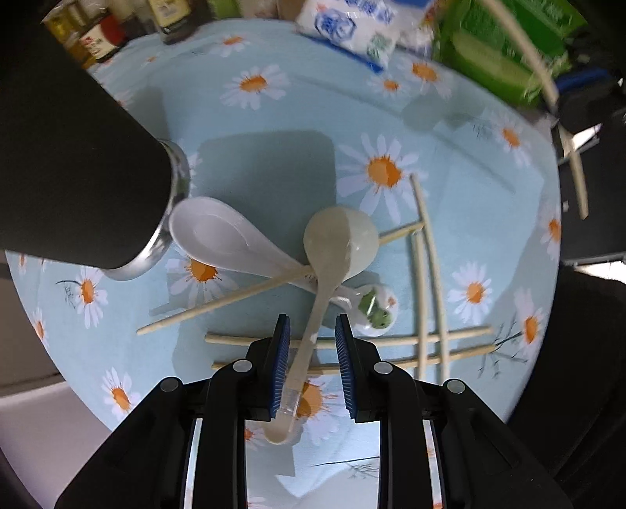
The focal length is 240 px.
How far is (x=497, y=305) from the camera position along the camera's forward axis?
138mm

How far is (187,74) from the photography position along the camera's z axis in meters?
0.166

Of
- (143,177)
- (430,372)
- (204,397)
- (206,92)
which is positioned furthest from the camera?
(206,92)

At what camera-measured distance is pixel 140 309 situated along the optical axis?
0.142 meters

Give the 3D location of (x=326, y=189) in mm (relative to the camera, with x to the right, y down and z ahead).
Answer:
(7, -46, 149)

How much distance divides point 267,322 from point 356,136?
0.138 metres

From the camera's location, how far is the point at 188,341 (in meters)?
0.139

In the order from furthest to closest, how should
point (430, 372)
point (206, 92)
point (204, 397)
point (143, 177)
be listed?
point (206, 92)
point (430, 372)
point (143, 177)
point (204, 397)

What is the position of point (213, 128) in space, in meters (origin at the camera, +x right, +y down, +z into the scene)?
(-0.079, -0.104, 0.156)

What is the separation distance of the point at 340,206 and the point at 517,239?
0.484 feet

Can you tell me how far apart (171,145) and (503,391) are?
33.4 centimetres

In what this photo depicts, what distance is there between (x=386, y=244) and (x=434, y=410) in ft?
0.334

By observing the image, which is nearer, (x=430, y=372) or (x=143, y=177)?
(x=143, y=177)

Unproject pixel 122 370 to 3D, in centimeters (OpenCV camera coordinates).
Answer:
(-15.8, 8.9, 13.6)

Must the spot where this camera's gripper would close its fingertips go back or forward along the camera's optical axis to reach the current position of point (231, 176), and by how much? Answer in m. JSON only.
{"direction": "forward", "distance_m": 0.020}

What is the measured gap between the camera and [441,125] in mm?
154

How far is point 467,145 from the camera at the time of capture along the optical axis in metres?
0.152

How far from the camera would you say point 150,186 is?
0.120 metres

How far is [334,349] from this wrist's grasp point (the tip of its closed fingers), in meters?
0.022

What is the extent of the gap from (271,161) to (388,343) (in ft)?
0.456

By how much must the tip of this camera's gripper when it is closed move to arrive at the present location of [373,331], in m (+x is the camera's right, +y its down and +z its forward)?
(0.035, 0.006, 0.005)

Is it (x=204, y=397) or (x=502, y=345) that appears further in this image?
(x=502, y=345)

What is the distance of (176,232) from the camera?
0.117m

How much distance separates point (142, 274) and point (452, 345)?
0.733 feet

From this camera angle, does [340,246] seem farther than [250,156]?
No

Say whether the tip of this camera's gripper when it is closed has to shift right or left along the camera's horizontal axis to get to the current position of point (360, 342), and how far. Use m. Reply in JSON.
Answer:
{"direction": "right", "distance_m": 0.019}

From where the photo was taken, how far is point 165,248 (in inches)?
5.73
